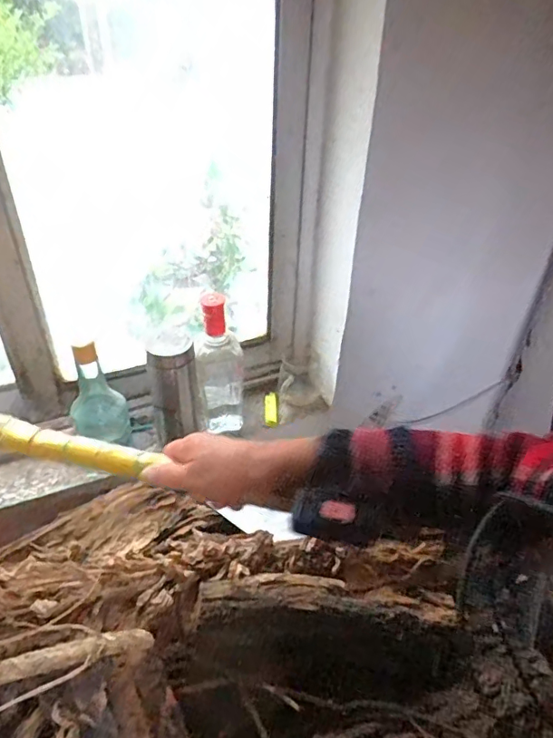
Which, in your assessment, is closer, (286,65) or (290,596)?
(290,596)

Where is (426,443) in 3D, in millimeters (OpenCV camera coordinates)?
(123, 61, 416)

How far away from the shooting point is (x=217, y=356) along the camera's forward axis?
2.432 ft

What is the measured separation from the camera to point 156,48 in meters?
1.307

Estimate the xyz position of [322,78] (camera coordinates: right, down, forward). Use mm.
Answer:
(56, -358, 627)

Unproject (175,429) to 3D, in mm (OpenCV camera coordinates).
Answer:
(-153, 91, 771)

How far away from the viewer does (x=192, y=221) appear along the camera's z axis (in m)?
1.121

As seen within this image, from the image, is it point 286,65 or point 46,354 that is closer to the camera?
point 286,65

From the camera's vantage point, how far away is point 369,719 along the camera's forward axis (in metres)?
0.581

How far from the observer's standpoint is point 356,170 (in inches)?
26.56

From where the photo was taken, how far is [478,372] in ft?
3.214

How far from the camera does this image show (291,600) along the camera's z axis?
55.9cm

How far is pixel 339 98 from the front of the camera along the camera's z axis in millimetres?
625

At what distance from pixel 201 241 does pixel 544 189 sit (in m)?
0.669

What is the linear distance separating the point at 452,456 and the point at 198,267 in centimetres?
79.7

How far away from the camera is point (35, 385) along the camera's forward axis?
2.405 ft

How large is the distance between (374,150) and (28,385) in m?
0.579

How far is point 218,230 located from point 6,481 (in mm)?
614

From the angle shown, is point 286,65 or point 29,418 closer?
point 286,65

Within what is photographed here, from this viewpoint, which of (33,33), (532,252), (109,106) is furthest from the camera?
(109,106)

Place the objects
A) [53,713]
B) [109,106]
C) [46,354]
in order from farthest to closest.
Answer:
[109,106], [46,354], [53,713]

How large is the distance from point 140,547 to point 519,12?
0.657 metres

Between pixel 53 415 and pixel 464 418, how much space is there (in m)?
0.757
